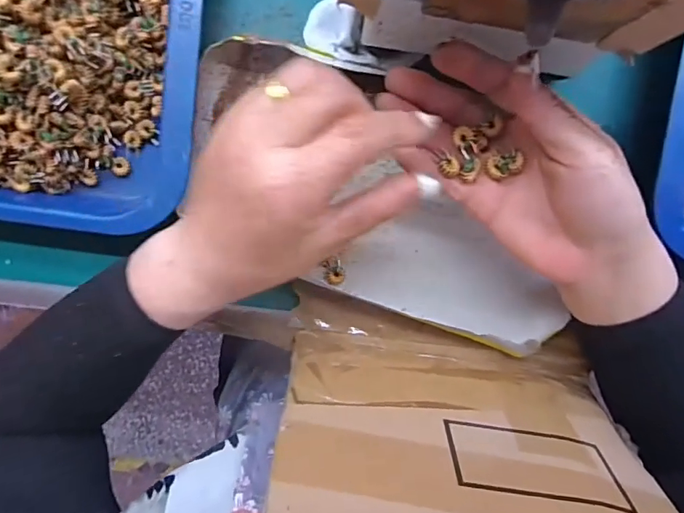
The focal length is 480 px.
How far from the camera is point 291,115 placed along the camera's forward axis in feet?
0.69

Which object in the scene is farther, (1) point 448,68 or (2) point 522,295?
(2) point 522,295

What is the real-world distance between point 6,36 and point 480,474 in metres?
0.35

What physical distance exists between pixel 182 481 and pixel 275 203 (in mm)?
174

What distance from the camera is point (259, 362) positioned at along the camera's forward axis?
1.440 ft

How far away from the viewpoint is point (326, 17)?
0.32 metres

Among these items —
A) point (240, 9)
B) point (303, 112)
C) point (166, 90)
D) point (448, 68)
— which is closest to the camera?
point (303, 112)

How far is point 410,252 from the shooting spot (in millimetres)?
342

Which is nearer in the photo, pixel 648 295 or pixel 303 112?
pixel 303 112

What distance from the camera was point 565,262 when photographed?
273 millimetres

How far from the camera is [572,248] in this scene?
0.875ft

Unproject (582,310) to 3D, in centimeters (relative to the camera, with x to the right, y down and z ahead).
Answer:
(14.8, 3.4, 29.9)

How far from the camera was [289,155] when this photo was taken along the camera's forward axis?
0.21 meters

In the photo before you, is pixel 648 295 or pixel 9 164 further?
pixel 9 164

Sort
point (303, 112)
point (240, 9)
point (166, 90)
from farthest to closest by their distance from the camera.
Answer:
point (240, 9), point (166, 90), point (303, 112)

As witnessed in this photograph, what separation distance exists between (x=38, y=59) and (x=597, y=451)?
395 millimetres

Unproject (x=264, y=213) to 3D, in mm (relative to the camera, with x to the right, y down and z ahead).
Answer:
(-34, -19, 212)

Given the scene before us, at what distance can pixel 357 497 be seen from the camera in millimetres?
226

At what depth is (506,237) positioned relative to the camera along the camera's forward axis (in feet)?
0.94

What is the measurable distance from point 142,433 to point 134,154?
0.99m

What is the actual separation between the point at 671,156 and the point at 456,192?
144 millimetres

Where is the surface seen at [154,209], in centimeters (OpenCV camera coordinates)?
(-12.0, -3.0, 30.9)

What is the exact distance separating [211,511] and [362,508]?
0.09m
